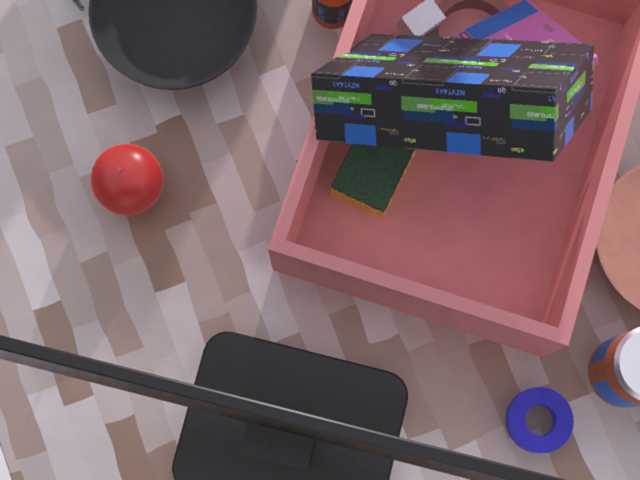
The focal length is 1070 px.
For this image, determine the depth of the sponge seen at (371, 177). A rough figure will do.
1122 mm
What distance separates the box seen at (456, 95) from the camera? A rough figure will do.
956 mm
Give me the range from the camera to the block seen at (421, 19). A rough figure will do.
1139 mm
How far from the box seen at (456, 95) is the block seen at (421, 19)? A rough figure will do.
212 mm
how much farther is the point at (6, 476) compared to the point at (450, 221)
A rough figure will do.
844 mm
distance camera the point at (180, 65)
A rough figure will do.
1186 mm
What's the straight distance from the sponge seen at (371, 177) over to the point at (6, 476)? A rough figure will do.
1199 mm
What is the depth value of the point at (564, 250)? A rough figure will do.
1119 mm
